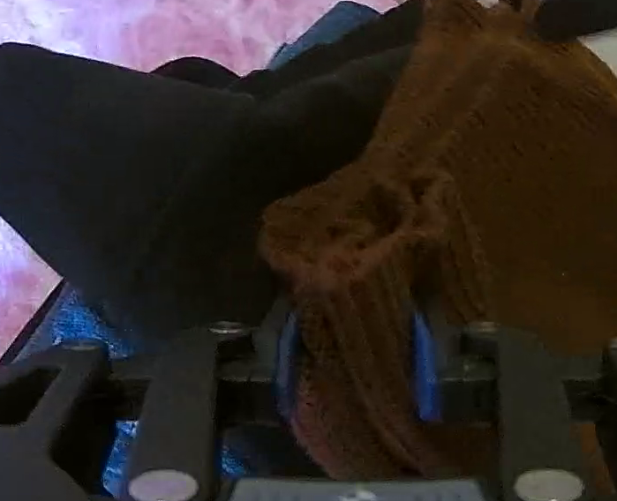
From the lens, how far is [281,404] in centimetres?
10.6

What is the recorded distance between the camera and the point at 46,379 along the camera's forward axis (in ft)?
0.298

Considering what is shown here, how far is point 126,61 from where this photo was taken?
0.427 m

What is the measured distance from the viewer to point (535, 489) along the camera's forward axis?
65mm

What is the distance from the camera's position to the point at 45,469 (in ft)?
0.221

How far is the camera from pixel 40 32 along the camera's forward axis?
404 millimetres

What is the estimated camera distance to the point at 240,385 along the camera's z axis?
0.102m

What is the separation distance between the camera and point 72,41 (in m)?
0.413

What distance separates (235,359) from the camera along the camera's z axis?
0.108 m
